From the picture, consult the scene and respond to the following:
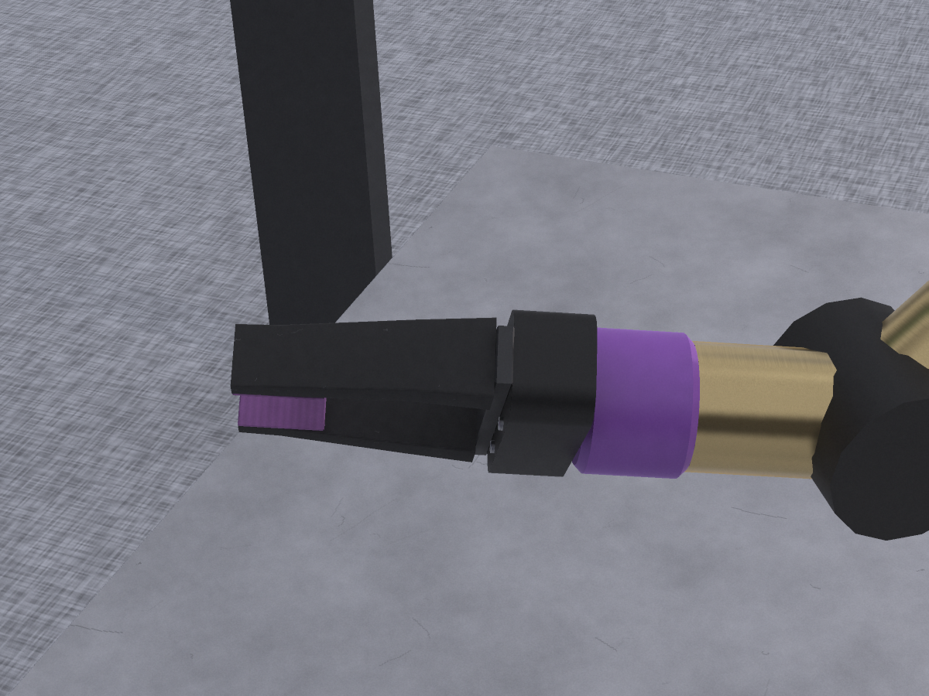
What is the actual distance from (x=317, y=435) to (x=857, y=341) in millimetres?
203

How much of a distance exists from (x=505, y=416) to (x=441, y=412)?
0.061 meters

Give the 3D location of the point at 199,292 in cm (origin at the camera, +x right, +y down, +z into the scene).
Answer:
(-36.2, -7.6, 244.4)

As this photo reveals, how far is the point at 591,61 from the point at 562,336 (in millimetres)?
2459

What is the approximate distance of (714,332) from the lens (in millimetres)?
1116

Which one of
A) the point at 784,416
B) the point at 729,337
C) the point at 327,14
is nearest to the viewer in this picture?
the point at 784,416

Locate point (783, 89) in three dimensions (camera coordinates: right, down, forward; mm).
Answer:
(516, -419, 2897)

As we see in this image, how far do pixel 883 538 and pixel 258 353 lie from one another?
0.236 m

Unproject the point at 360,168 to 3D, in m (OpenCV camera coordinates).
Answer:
(-0.119, -0.205, 2.051)

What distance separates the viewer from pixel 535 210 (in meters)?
1.255

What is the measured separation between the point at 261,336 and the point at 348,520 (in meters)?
0.368

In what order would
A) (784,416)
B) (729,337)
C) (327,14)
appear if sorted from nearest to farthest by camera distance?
(784,416)
(729,337)
(327,14)

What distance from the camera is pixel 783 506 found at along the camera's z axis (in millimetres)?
969

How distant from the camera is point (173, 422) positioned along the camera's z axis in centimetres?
219.1

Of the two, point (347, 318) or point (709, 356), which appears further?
point (347, 318)

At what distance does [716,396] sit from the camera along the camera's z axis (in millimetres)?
637

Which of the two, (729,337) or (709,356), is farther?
(729,337)

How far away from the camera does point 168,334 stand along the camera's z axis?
7.740 ft

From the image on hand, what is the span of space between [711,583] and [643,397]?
313mm

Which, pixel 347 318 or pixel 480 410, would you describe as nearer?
pixel 480 410

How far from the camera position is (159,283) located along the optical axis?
97.22 inches

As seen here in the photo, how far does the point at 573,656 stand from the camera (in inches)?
34.61

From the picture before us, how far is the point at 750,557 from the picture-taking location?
935mm
